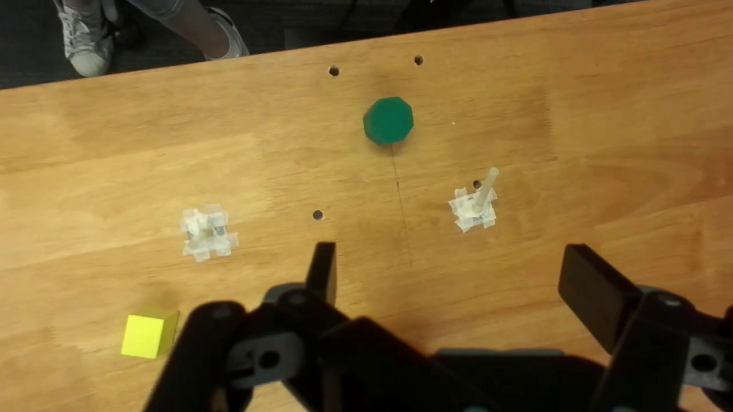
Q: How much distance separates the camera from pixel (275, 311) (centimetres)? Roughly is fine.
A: 11 cm
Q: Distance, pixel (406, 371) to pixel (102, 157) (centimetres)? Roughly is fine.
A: 37 cm
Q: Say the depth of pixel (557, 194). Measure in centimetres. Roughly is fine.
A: 43 cm
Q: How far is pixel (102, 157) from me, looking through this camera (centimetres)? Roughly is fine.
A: 36 cm
